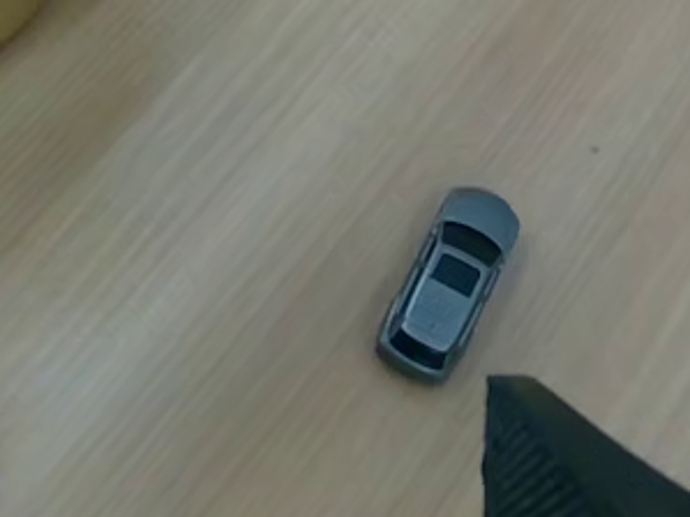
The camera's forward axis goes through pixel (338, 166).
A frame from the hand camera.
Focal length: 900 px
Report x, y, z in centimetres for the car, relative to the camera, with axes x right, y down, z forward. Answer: (2.7, 5.0, 27.0)
